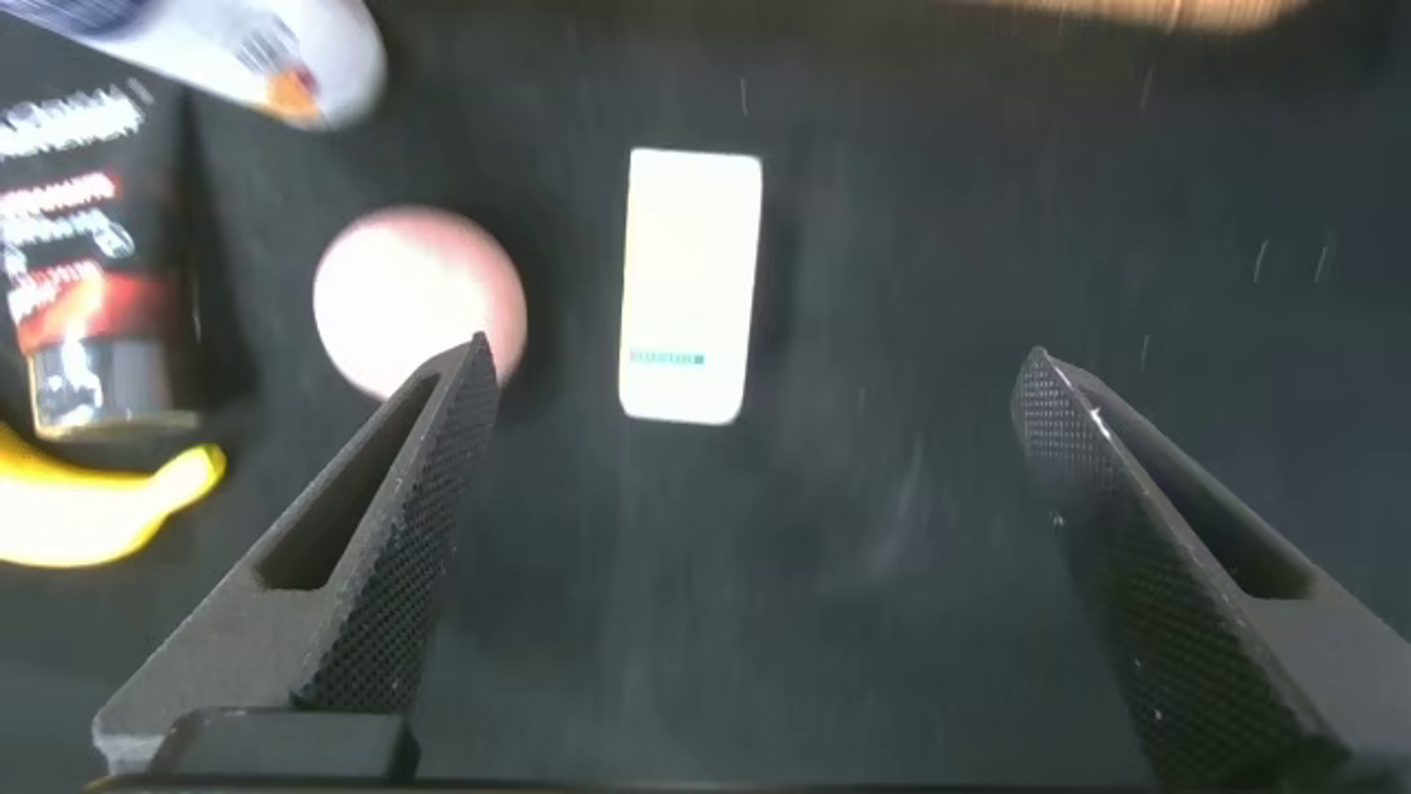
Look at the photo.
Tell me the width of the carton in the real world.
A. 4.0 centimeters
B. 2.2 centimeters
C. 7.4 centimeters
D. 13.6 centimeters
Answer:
A
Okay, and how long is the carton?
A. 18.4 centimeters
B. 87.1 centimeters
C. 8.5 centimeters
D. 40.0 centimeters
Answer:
C
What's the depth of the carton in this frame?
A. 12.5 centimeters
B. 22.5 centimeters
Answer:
B
